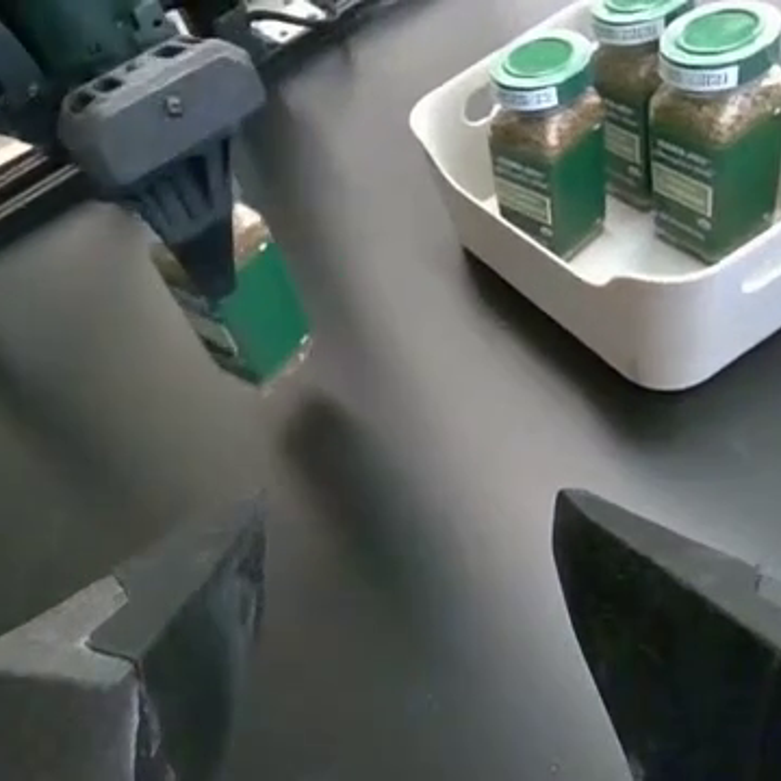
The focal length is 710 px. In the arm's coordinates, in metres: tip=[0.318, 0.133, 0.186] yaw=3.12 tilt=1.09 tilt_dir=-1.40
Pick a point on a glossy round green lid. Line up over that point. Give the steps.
Glossy round green lid: at (543, 66)
Spot straight below the gripper: (569, 774)
Error right in the picture: about 0.055 m (measured in the arm's xy plane; from this camera angle, the point appears left of the landing spot)
Error up in the picture: about 0.256 m
Picture right, in the arm's axes = (cos(yaw), sin(yaw)) = (cos(3.12), sin(3.12)) = (-1.000, 0.022)
Picture up, in the arm's axes = (-sin(yaw), cos(yaw)) = (-0.022, -1.000)
Move = error right * picture right + error up * picture up = 0.055 * (-1.000, 0.022) + 0.256 * (-0.022, -1.000) = (-0.061, -0.255) m
Goal = tip + move = (0.318, 0.133) + (-0.061, -0.255) = (0.257, -0.122) m
Length of the move = sqrt((-0.061)^2 + (-0.255)^2) = 0.262 m
Lined up to begin with (within 0.02 m)? 0.262 >= 0.02, so no
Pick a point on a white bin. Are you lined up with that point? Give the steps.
White bin: at (669, 313)
Spot straight below the gripper: (569, 774)
Error right in the picture: about 0.075 m
Error up in the picture: about 0.143 m
Picture right, in the arm's axes = (cos(yaw), sin(yaw)) = (cos(3.12), sin(3.12)) = (-1.000, 0.022)
Picture up, in the arm's axes = (-sin(yaw), cos(yaw)) = (-0.022, -1.000)
Move = error right * picture right + error up * picture up = 0.075 * (-1.000, 0.022) + 0.143 * (-0.022, -1.000) = (-0.078, -0.141) m
Goal = tip + move = (0.318, 0.133) + (-0.078, -0.141) = (0.240, -0.008) m
Length of the move = sqrt((-0.078)^2 + (-0.141)^2) = 0.161 m
Lined up (within 0.02 m)? 0.161 >= 0.02, so no
